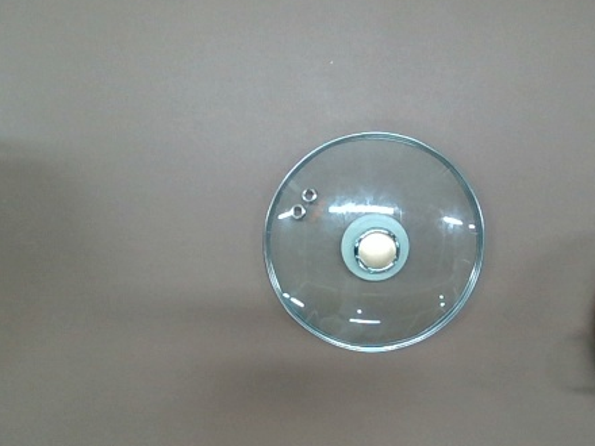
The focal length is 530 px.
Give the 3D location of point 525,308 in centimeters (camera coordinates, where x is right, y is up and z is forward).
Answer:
(25.4, -9.6, 56.4)

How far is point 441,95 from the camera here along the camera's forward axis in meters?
0.56

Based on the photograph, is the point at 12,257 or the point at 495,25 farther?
the point at 12,257

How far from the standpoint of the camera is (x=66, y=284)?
0.59 metres

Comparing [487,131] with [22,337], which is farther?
[22,337]

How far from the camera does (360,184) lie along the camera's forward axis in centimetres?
56.5

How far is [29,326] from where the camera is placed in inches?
23.28

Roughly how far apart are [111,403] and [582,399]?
53.9 cm

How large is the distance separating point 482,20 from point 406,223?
8.78 inches

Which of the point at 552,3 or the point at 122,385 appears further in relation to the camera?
the point at 122,385

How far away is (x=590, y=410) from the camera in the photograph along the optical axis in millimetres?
567

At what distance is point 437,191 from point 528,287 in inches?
5.84

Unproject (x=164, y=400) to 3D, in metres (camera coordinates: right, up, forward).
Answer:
(-0.151, -0.203, 0.589)

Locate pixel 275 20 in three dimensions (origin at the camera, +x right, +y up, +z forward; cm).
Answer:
(-2.2, 20.7, 55.9)

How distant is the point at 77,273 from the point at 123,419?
0.572ft

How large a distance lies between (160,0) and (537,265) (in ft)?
1.60

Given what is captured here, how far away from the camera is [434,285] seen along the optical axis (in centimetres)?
56.8

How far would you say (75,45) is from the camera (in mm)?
570

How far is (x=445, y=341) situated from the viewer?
571 mm

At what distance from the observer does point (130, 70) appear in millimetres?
569

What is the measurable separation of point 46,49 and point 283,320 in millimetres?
377
